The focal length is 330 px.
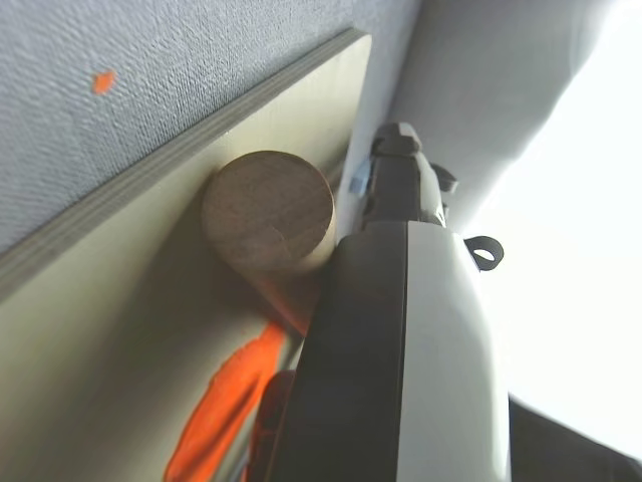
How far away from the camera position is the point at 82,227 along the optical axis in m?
0.062

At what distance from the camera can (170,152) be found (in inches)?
3.01
